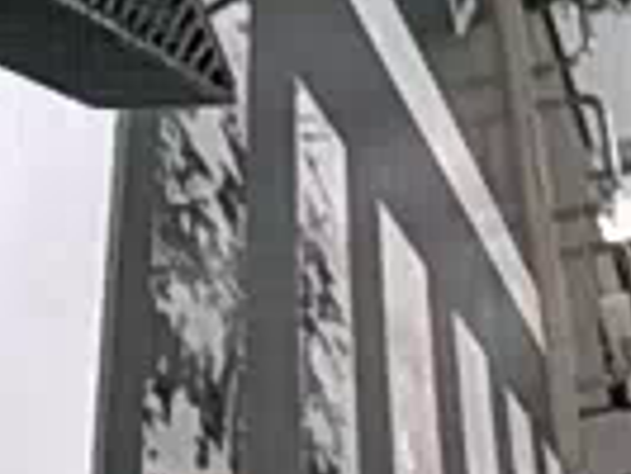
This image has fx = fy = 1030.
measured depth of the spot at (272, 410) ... 8.9 ft
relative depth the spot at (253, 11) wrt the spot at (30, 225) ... 8.9 ft
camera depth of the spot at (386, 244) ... 13.3 ft
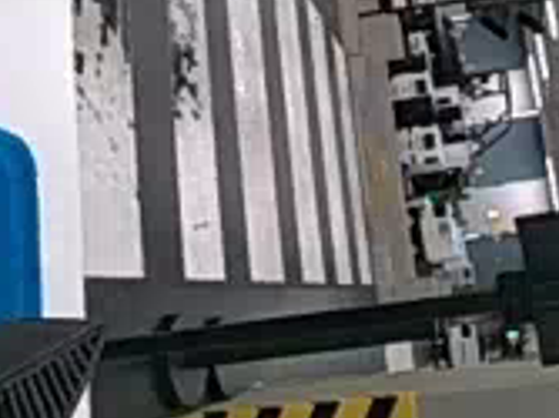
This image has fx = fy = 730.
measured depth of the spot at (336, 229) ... 17.9 ft
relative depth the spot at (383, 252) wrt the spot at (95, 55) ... 16.2 ft
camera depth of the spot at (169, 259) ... 8.7 ft
